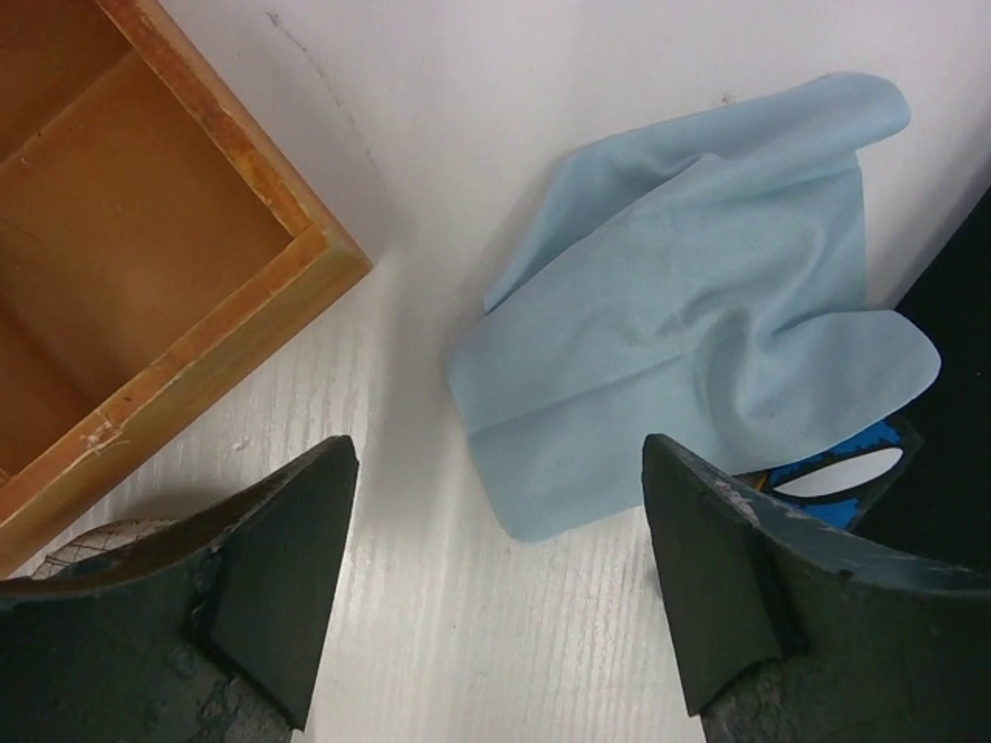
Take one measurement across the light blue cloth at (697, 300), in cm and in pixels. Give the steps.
Actual span ≈ 12.6 cm
Endpoints: (447, 377), (865, 250)
Span in pixels = √((865 − 447)² + (377 − 250)²) = 437 px
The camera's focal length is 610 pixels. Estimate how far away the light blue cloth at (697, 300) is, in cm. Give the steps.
Distance from the camera = focal length × actual span / span in pixels = 610 × 12.6 / 437 = 17.6 cm
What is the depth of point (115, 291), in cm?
16.8
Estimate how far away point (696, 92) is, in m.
0.171
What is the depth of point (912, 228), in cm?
17.5
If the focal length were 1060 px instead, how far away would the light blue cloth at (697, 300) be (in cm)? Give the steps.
Distance from the camera = focal length × actual span / span in pixels = 1060 × 12.6 / 437 = 30.6 cm
